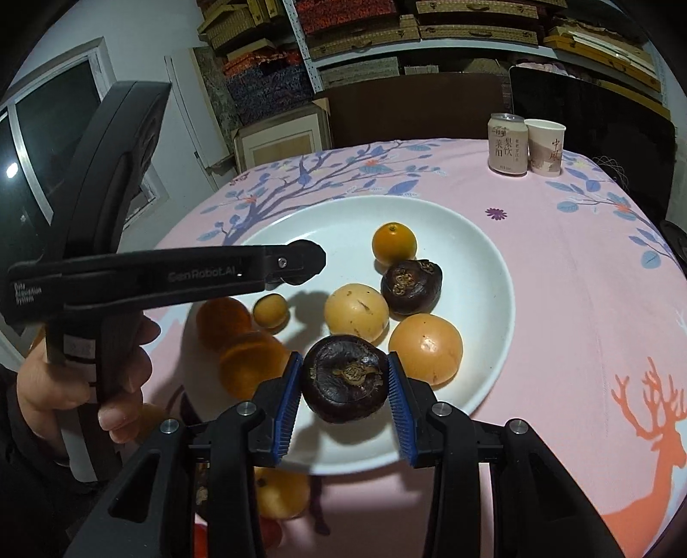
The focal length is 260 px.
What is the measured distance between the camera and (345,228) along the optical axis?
0.270 m

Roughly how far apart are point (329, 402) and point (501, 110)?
1.276 meters

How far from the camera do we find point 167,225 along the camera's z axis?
3.793ft

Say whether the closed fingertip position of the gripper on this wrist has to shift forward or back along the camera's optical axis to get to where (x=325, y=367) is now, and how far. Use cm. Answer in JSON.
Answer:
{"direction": "back", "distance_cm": 2.2}

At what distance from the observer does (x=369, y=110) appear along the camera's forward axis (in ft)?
3.367

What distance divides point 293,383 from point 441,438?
0.057 meters

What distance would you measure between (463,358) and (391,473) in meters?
0.081

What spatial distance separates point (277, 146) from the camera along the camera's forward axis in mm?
1247

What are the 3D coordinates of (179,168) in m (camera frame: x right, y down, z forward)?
(-0.916, -0.688, 1.127)

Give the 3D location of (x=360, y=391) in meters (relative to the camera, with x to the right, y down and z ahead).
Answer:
(0.006, 0.039, 0.101)

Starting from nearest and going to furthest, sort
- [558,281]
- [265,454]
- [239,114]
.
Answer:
[265,454] < [558,281] < [239,114]

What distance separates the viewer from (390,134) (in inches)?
42.29

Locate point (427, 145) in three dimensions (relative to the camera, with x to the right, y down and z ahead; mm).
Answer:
(161, -289, 442)

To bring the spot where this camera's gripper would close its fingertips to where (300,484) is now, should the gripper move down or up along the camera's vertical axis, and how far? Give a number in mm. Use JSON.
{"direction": "down", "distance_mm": 62}

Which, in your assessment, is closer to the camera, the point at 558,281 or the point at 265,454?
the point at 265,454

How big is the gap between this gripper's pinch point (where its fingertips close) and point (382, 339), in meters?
0.054

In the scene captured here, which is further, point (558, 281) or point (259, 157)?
point (259, 157)

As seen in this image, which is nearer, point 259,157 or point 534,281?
point 534,281

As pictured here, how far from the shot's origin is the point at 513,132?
10.37 inches

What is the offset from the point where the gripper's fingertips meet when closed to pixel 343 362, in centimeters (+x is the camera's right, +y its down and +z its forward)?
(-0.2, -0.7, -2.1)

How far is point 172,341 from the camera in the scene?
24.2 cm

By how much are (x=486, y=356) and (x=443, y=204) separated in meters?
0.219

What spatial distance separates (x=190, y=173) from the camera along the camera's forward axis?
1196 millimetres

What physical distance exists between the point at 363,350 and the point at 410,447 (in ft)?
0.168

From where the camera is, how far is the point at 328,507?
11.4 cm

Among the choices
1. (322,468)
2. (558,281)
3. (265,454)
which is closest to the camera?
(265,454)

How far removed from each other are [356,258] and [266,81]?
1.542m
